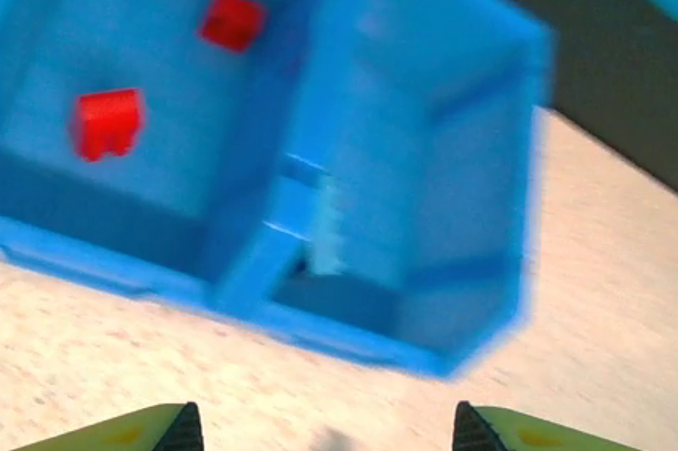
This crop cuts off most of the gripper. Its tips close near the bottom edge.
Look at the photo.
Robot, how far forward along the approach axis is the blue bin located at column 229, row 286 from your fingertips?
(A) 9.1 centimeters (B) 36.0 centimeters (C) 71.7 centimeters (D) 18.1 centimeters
D
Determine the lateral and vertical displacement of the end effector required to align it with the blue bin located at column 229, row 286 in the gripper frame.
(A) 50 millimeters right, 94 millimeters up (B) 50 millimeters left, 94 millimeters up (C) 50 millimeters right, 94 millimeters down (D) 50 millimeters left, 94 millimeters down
D
